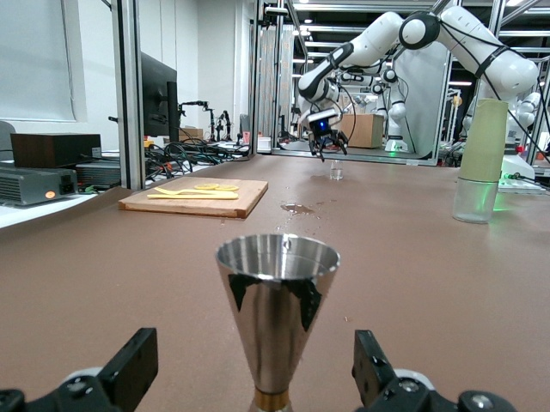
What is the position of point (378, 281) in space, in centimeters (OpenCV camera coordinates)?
(11.3, 8.2, 37.4)

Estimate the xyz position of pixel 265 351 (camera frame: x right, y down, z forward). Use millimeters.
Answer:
(-4, 53, 123)

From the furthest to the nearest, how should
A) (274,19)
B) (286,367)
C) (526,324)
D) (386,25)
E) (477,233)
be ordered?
(274,19) → (386,25) → (477,233) → (526,324) → (286,367)

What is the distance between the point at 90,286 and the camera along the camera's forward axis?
331mm

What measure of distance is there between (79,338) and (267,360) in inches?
7.77

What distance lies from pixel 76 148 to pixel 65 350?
0.682 m

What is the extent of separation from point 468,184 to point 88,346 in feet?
2.191

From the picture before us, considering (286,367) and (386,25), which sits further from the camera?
(386,25)

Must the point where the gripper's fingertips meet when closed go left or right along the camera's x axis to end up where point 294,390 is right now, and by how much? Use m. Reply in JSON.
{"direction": "right", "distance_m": 0.021}

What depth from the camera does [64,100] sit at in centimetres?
285.3

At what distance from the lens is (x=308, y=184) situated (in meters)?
1.004

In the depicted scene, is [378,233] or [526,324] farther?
[378,233]

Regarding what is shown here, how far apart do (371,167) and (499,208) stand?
77.5cm

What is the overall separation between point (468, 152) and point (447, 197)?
281 mm

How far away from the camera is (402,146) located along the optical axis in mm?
2919

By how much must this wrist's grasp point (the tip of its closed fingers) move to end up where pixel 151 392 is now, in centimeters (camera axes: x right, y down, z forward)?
(-6.8, 5.1, 4.0)

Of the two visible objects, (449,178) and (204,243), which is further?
(449,178)

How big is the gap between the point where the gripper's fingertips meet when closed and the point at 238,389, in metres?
0.072

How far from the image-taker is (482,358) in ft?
0.827

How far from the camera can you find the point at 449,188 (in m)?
1.066

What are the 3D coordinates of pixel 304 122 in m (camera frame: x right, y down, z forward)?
(0.093, -0.302, 1.152)

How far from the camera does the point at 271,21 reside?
1.851m

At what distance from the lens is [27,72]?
8.195ft

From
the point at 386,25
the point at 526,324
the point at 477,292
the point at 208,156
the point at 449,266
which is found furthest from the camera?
the point at 208,156

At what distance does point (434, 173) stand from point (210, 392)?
4.870 ft

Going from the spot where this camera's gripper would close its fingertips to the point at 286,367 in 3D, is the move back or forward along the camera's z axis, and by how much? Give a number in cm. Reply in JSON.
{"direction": "back", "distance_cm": 3.4}

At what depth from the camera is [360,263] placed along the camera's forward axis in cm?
42.2
